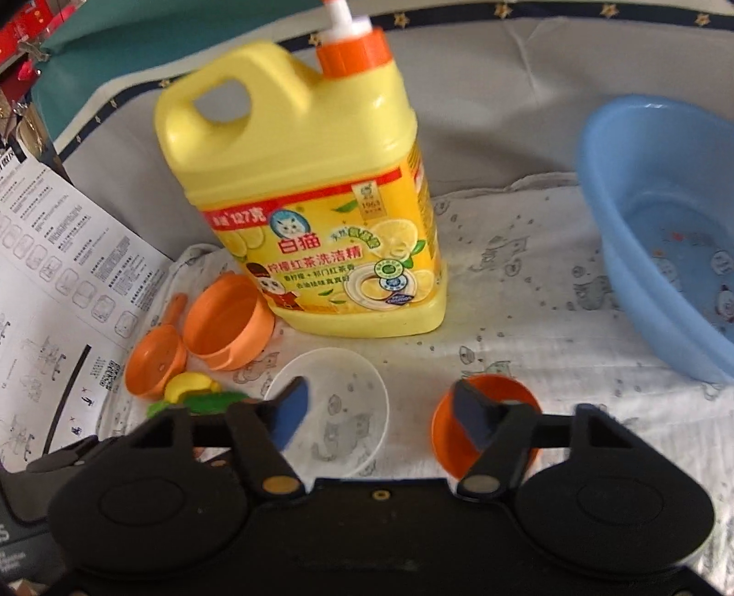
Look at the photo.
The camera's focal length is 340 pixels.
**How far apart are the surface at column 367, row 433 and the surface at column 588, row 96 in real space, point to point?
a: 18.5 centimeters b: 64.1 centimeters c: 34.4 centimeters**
c: 34.4 centimeters

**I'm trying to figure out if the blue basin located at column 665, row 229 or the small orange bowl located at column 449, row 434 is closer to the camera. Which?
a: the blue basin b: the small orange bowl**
b: the small orange bowl

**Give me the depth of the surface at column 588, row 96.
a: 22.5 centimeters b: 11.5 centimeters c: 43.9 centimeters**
a: 22.5 centimeters

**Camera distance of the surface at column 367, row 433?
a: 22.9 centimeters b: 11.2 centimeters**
a: 22.9 centimeters

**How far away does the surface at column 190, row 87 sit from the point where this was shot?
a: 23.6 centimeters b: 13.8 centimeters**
b: 13.8 centimeters

